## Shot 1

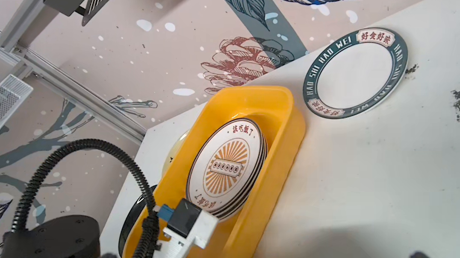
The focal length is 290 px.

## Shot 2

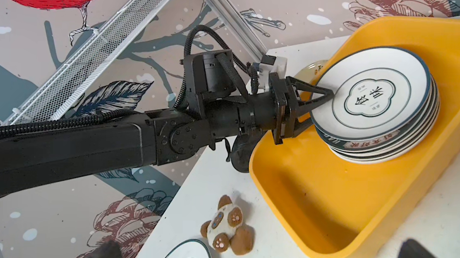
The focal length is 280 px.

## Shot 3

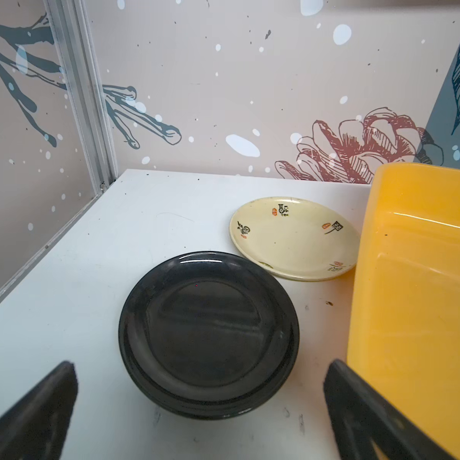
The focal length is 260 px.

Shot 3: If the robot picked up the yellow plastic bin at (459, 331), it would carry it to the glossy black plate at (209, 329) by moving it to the left in the frame.
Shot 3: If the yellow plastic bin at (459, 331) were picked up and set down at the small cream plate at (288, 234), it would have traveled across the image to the left.
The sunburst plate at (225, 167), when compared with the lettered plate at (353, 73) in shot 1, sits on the left.
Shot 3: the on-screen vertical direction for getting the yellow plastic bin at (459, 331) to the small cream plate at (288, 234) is up
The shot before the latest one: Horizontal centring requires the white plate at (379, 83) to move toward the left.
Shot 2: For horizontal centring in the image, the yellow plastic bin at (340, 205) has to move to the left.
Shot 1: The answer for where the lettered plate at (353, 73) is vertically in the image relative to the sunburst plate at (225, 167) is up.
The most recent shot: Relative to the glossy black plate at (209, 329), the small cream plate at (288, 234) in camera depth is farther.
